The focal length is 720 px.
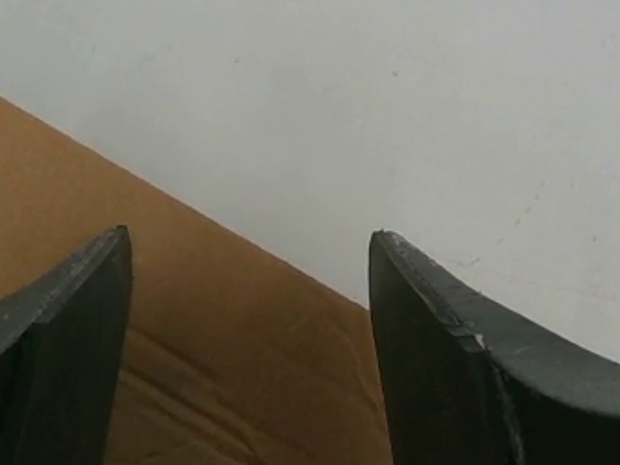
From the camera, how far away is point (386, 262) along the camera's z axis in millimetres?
132

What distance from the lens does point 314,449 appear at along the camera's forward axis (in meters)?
0.15

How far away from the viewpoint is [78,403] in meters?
0.11

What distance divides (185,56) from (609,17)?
0.883ft

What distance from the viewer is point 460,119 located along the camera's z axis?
1.330ft

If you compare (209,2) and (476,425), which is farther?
(209,2)

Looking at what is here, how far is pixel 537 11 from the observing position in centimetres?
44.5

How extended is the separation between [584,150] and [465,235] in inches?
3.75

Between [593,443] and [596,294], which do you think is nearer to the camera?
[593,443]

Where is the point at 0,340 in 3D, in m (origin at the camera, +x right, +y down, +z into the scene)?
(-0.038, 0.013, 0.087)

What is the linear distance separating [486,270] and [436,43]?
13.7cm

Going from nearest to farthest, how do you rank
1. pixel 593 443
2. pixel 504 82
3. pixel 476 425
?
pixel 593 443 → pixel 476 425 → pixel 504 82

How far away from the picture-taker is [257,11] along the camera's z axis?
0.40m

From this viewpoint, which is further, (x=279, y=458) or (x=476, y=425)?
(x=279, y=458)

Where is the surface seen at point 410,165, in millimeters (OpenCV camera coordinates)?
(53, -36, 388)

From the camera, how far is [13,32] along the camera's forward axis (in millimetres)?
362

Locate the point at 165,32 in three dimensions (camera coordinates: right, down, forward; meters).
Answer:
(-0.079, -0.110, 0.383)

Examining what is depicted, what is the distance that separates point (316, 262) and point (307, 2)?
0.16 m

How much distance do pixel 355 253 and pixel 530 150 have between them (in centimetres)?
12.3

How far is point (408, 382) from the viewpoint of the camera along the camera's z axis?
117 mm

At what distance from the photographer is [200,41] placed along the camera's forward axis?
38.6 centimetres

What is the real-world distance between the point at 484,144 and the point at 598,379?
1.101 feet

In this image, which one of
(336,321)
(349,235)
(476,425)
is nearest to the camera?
(476,425)
